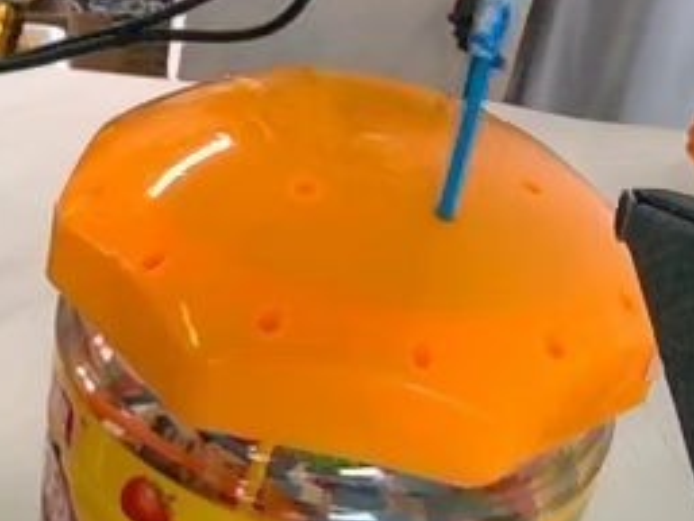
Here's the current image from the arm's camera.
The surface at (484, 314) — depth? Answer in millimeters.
200mm.
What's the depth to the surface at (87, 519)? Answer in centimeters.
Estimated at 22.6cm.
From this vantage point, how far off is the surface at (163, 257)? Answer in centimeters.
Its depth is about 20.2cm.
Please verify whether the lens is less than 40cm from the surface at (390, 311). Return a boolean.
true
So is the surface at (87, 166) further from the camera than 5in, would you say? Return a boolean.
true
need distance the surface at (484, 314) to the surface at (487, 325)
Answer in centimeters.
Somewhere around 0.2cm.
